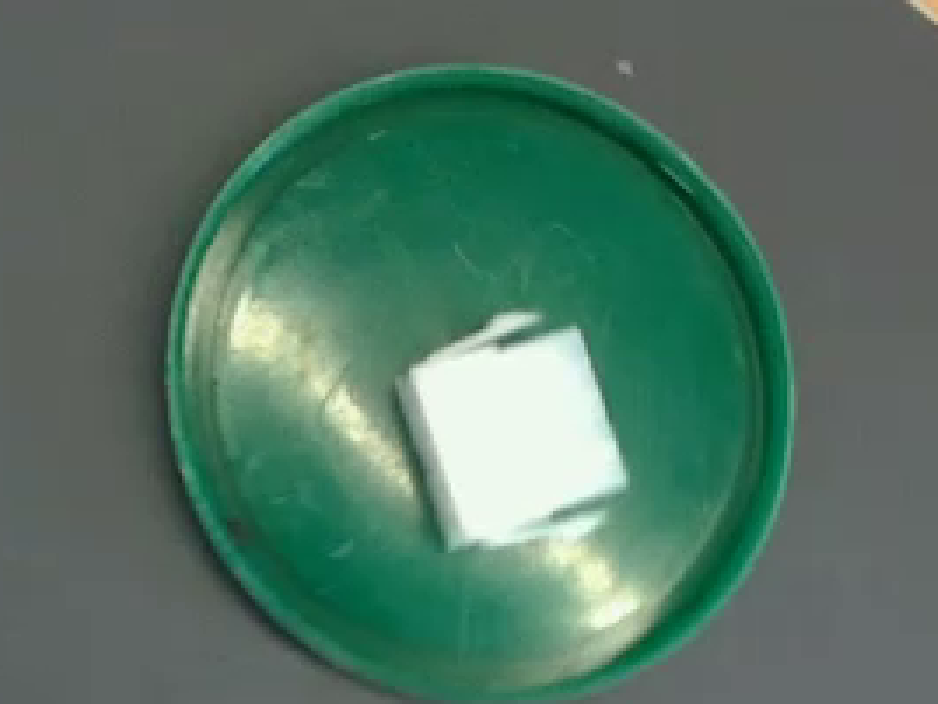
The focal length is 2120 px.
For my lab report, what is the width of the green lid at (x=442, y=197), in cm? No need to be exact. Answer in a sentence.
Width-wise, the green lid at (x=442, y=197) comes in at 9 centimeters.

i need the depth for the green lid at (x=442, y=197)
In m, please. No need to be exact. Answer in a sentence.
The estimated depth of the green lid at (x=442, y=197) from the camera is 0.29 meters.

